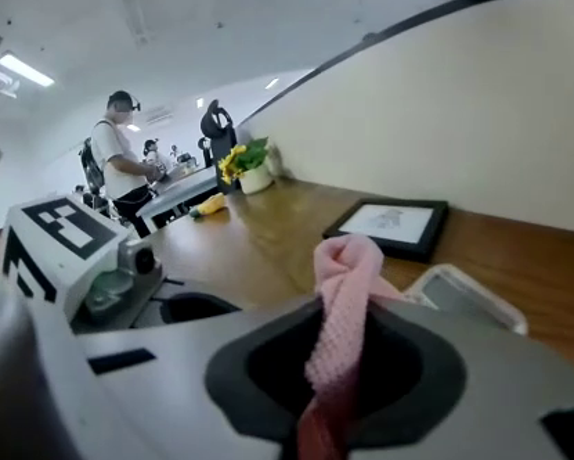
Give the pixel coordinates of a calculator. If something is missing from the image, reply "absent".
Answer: absent
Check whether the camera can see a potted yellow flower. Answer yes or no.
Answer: Yes
